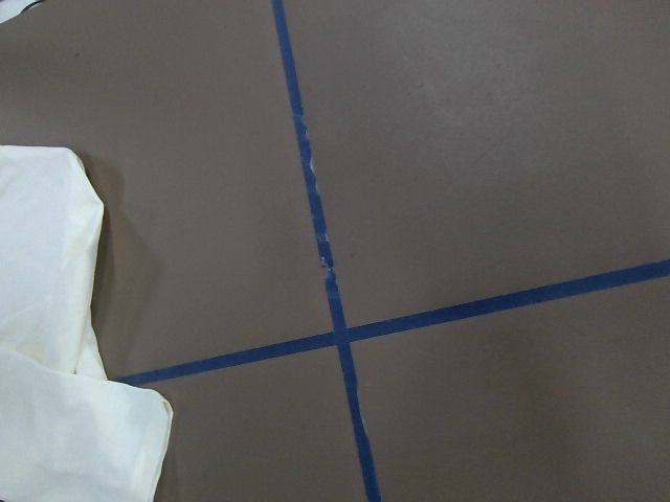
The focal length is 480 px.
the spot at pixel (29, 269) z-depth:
462 mm
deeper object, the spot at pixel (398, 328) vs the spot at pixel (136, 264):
the spot at pixel (136, 264)
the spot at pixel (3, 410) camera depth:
438 mm
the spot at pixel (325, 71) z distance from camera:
392 mm
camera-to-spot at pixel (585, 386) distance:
305 mm
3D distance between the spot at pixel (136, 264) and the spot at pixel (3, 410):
185 mm
